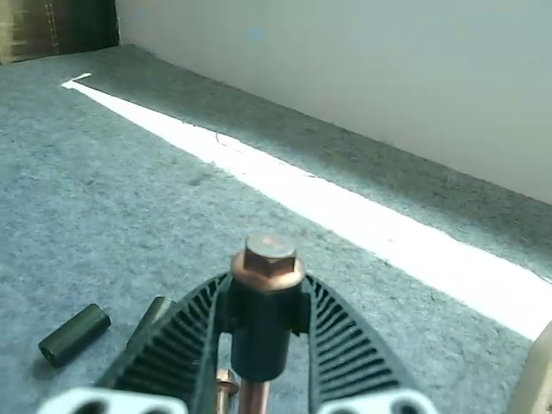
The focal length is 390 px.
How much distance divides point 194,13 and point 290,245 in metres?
0.577

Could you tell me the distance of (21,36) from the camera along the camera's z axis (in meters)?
0.612

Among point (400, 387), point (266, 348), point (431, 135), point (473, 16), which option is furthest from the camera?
point (431, 135)

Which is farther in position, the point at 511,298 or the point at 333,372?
the point at 511,298

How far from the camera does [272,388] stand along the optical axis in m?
0.218

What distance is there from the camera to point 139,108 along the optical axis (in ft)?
1.620

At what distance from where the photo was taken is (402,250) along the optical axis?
32.5 centimetres

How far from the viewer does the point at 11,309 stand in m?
0.240

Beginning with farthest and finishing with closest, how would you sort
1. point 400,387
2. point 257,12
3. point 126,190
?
point 257,12 > point 126,190 > point 400,387

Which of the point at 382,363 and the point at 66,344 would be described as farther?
the point at 66,344

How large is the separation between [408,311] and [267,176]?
19.3 cm

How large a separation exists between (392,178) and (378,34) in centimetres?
16.7

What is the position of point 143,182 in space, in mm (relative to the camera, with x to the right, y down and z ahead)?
(-133, -23, 363)

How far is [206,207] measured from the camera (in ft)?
1.122

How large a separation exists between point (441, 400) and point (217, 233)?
7.64 inches

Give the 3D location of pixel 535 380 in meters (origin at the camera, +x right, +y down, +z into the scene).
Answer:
(0.126, 0.088, 0.196)

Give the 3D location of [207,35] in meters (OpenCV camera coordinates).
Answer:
(-0.118, -0.257, 0.584)

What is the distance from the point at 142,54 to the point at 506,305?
0.644 m

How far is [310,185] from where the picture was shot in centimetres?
39.1

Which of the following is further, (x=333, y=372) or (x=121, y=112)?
(x=121, y=112)

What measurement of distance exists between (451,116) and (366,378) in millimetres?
411

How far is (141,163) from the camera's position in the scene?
389 mm

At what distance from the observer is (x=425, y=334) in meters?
0.259
